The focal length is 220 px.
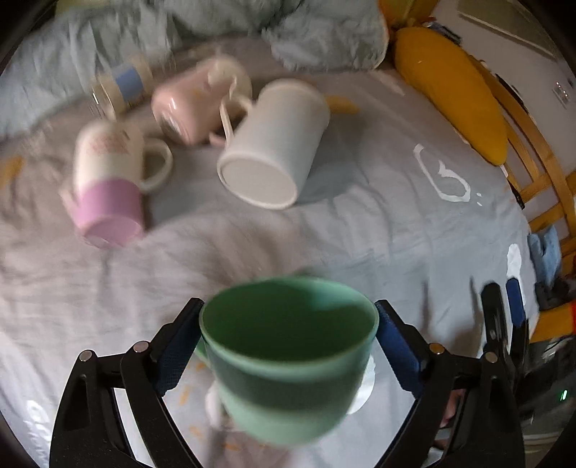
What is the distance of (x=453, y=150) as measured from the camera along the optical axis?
358 mm

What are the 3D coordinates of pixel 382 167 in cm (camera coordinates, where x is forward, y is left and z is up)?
(26.4, -12.8, 9.7)

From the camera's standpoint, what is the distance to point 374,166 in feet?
0.86

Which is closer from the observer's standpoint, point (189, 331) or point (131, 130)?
point (189, 331)

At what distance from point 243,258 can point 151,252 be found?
0.276 feet

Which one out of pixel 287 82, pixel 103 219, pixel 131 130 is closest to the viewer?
pixel 103 219

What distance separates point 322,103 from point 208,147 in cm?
12.9

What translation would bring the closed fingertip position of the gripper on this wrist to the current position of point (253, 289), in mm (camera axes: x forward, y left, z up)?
(3, 20, 5)

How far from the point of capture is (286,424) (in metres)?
0.08

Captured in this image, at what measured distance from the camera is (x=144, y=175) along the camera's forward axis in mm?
184

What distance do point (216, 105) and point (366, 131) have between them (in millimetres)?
220

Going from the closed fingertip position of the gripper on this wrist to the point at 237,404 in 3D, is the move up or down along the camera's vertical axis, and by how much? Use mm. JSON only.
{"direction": "down", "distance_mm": 42}

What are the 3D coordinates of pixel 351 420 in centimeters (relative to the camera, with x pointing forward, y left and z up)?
(14.6, -5.9, -16.4)

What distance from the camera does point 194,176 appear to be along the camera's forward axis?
0.669 feet

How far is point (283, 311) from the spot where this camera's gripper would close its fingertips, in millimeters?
13

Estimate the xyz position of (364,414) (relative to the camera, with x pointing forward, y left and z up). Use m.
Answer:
(0.150, -0.073, -0.162)

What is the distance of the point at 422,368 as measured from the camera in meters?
0.06

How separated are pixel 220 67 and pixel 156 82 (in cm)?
14.4

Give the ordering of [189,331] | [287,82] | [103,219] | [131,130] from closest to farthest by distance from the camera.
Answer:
[189,331] → [103,219] → [131,130] → [287,82]

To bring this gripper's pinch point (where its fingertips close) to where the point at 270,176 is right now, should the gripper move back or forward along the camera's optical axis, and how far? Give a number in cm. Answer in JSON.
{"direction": "forward", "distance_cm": 3.4}

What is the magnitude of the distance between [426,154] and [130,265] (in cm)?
44.1

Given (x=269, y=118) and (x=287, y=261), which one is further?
(x=287, y=261)

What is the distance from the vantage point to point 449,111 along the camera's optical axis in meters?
0.42

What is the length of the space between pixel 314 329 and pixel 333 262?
8.0 cm

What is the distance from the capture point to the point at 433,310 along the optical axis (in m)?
0.20

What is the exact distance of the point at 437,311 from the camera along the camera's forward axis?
201 millimetres

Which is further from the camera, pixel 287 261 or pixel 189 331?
pixel 287 261
